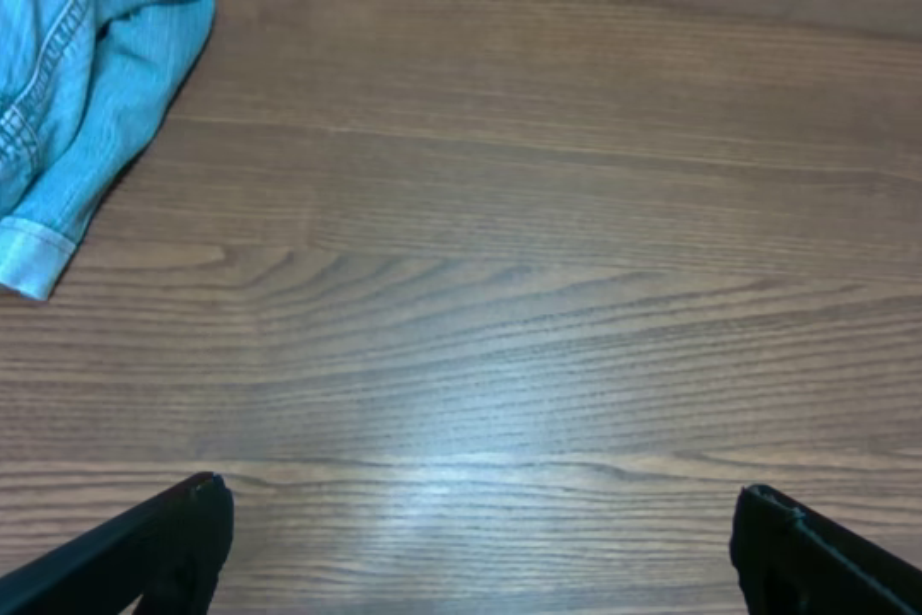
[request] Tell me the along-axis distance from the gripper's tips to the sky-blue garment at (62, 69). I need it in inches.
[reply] That'd be 10.4 in.
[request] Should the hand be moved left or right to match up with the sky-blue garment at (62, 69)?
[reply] From what I can see, left.
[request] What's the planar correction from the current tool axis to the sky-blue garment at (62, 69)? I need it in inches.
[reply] Go 9.4 in to the left and 2.3 in up.
